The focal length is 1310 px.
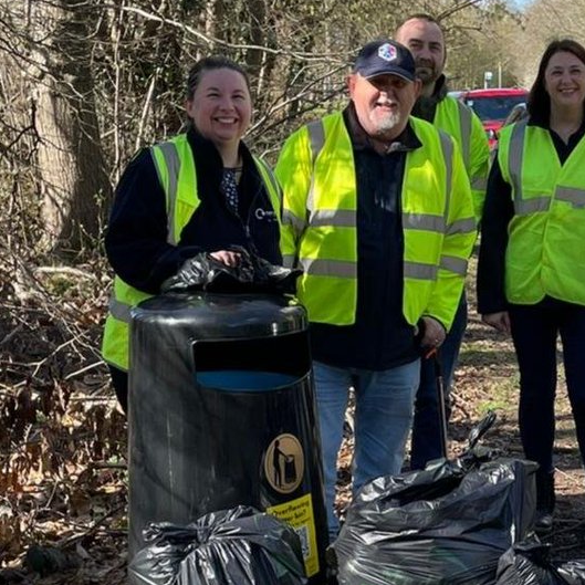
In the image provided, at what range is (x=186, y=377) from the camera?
3624 millimetres

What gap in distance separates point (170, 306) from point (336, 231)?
2.62 feet

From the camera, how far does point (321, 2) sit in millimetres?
11119

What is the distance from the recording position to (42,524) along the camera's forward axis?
4978mm

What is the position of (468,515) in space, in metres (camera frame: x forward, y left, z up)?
(3.64, -0.50, -0.63)

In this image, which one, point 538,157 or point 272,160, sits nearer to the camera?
point 538,157

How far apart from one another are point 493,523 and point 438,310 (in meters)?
1.05

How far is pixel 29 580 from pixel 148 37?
463 centimetres

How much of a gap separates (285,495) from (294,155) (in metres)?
1.18

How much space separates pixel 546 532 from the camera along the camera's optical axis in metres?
4.99

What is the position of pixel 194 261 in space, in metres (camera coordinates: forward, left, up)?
(3.80, 0.28, 0.09)

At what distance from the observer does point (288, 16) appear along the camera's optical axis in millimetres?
10605

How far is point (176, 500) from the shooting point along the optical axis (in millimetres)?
3687

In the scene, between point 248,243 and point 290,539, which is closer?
point 290,539

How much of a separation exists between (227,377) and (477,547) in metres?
0.86

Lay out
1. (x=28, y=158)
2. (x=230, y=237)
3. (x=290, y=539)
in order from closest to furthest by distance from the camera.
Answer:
(x=290, y=539) → (x=230, y=237) → (x=28, y=158)

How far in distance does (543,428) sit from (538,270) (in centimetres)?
61

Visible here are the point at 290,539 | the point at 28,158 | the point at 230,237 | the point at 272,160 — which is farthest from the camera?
the point at 272,160

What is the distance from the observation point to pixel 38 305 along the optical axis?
270 inches

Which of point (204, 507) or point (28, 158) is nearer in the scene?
point (204, 507)

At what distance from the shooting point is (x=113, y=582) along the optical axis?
4565mm

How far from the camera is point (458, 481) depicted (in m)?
3.75

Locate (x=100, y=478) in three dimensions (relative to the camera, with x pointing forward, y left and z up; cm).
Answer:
(556, 82, -79)
